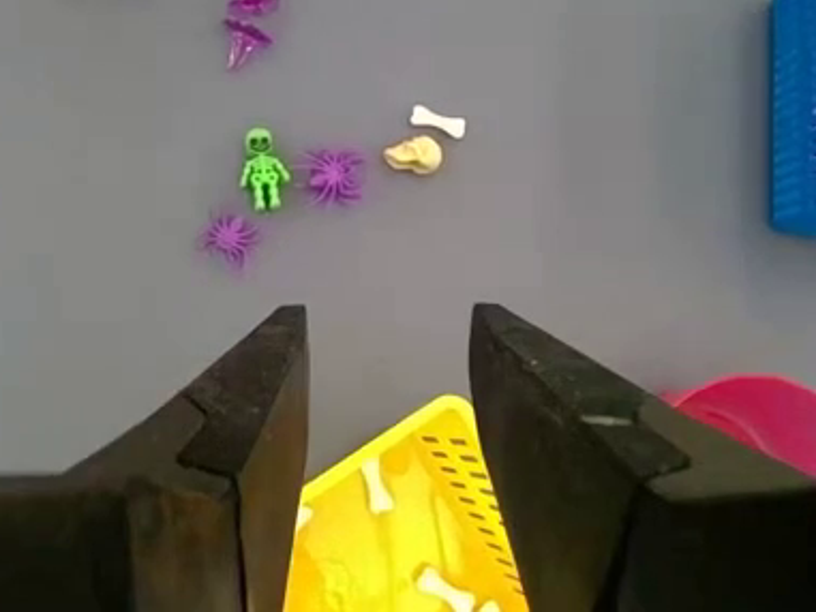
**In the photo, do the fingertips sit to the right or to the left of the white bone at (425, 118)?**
left

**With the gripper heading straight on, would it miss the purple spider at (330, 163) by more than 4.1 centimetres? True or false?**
false

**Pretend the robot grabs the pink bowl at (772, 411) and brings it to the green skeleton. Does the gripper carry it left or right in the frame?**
left

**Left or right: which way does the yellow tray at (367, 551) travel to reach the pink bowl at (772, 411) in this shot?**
right

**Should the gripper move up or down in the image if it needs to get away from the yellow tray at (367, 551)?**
up

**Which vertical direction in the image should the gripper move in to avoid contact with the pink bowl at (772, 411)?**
up

